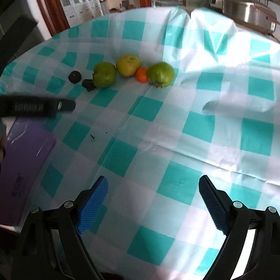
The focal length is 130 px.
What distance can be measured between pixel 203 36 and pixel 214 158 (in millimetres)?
258

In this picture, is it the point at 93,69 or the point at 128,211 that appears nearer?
the point at 128,211

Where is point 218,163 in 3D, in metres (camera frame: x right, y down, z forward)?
(0.129, 0.038, 0.190)

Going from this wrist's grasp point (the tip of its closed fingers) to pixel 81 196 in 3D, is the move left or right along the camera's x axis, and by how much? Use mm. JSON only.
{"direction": "left", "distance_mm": 57}

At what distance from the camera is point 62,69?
0.347 meters

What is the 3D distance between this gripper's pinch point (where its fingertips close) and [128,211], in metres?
0.095

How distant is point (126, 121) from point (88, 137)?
3.24 inches

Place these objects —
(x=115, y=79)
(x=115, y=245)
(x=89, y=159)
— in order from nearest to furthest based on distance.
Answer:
(x=115, y=245) < (x=89, y=159) < (x=115, y=79)

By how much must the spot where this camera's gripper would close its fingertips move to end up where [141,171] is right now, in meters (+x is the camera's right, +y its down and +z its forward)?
(-0.012, 0.011, 0.081)

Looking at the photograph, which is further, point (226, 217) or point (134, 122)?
point (134, 122)

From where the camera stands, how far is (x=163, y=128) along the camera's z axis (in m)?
0.237

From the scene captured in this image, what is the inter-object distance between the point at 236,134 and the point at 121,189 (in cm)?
20.7

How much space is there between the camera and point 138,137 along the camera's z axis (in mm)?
237

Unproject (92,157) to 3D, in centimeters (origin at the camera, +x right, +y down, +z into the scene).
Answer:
(-8.9, 3.2, 23.3)

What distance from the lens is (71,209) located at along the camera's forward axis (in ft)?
0.220

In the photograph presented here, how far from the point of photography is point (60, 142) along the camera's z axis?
0.864 ft

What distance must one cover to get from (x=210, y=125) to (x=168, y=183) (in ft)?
0.434

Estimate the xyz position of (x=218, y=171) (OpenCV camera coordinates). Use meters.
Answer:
(0.126, 0.052, 0.184)

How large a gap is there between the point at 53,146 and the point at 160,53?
337 millimetres

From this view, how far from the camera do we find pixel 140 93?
0.288m

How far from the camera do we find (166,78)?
0.251 metres

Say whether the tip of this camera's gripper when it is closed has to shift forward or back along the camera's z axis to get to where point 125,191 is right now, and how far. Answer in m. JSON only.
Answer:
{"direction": "forward", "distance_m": 0.070}

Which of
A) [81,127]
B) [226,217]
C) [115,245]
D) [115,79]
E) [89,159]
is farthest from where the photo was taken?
[115,79]

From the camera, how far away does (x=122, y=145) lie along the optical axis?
235 mm

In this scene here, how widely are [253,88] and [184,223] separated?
10.48 inches

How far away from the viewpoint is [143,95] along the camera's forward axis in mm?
284
